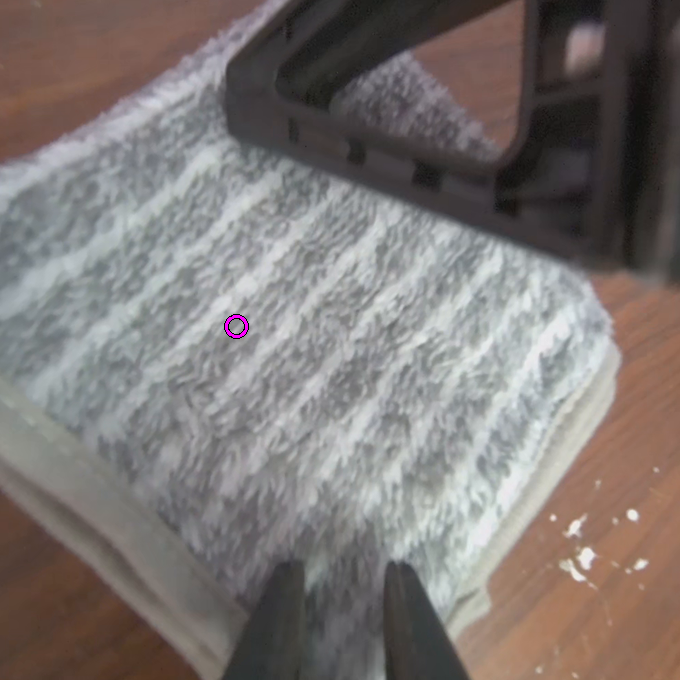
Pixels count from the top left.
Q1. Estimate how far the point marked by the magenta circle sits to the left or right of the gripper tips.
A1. left 0.023 m

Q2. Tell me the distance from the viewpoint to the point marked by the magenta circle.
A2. 0.106 m

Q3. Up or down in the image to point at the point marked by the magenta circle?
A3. up

